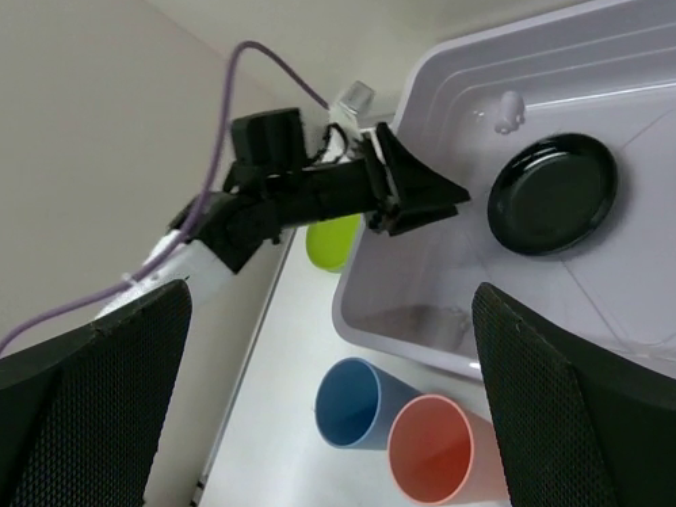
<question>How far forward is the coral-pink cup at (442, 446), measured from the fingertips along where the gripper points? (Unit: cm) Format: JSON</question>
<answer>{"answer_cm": 8.0}</answer>
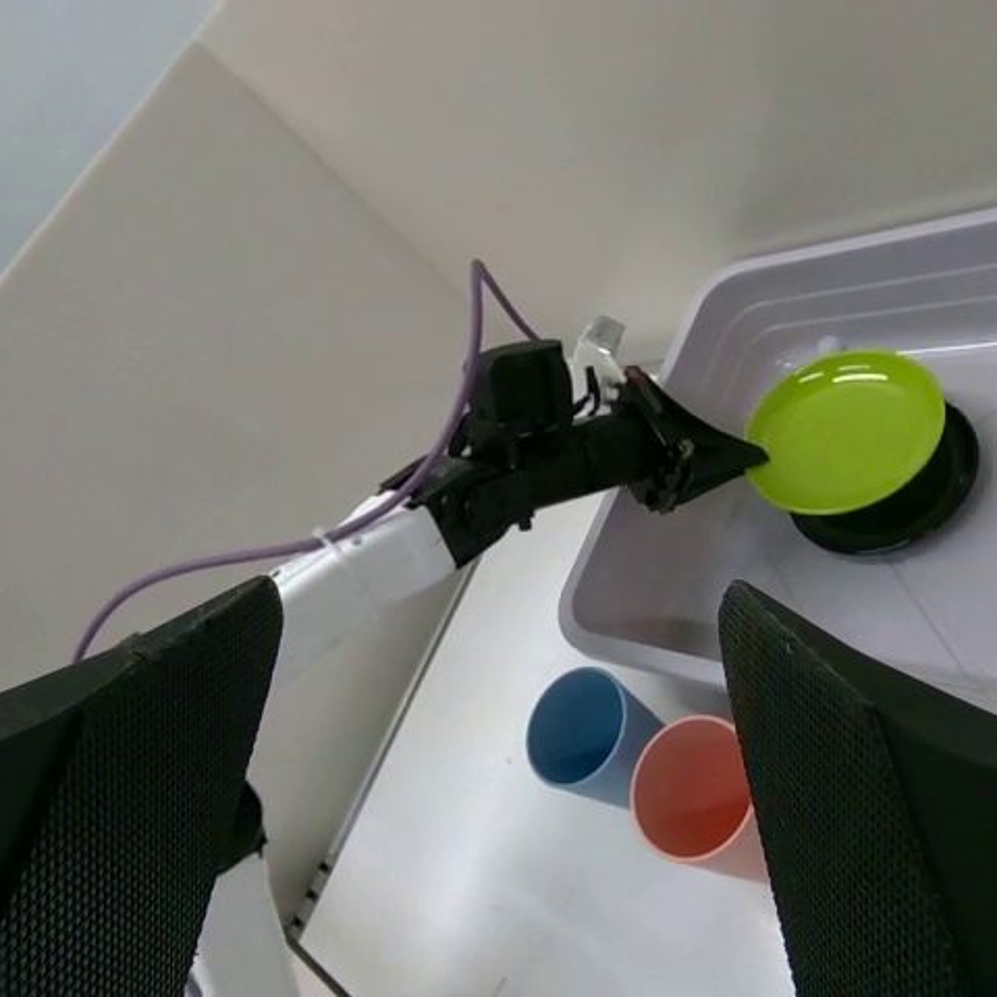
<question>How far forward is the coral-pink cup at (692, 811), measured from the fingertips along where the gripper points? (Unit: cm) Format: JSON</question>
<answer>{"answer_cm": 10.2}</answer>
